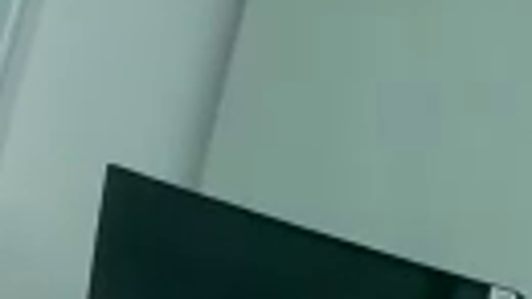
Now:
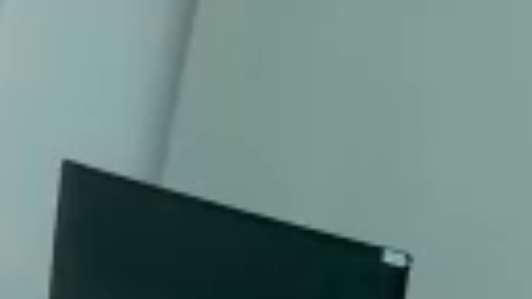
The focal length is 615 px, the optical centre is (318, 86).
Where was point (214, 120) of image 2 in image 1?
[260, 125]
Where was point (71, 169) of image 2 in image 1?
[115, 174]
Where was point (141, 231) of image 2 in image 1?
[185, 241]
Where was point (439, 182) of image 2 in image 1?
[508, 203]
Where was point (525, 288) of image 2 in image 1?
out of view
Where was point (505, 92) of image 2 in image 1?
out of view
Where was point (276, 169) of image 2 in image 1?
[328, 181]
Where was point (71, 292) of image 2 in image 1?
out of view
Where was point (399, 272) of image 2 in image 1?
out of view
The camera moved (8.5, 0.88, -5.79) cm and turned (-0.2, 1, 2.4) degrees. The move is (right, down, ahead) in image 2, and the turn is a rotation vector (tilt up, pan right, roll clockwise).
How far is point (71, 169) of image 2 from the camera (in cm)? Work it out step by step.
Same point in image 1: (115, 174)
Lens distortion: too large to triangulate
Estimated depth ≈ 93.4 cm
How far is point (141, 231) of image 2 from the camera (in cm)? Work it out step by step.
Same point in image 1: (185, 241)
Lens distortion: too large to triangulate
Estimated depth ≈ 79.9 cm
